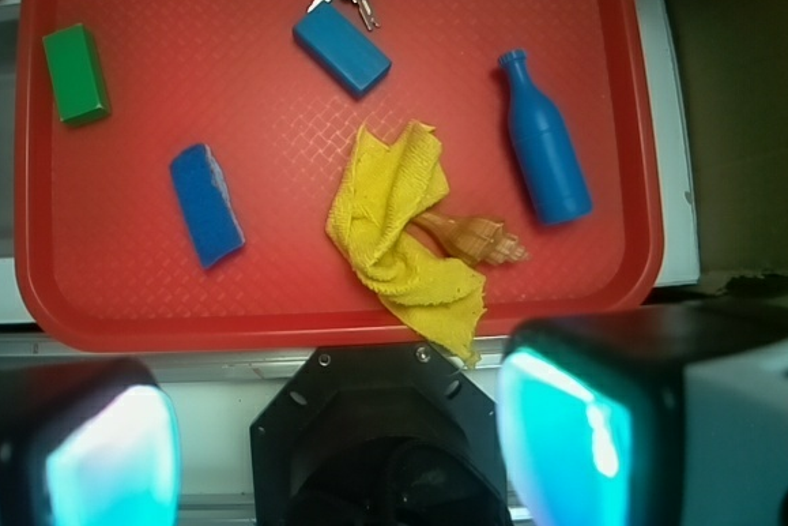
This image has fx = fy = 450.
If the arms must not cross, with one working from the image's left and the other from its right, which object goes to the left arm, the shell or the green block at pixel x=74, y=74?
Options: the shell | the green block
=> the green block
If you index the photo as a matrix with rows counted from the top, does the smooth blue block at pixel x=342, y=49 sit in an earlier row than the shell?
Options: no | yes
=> yes
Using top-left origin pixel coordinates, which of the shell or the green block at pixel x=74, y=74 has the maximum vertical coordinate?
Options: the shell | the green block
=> the shell
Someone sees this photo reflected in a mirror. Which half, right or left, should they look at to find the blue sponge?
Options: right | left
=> right
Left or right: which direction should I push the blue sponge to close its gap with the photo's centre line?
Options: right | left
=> right
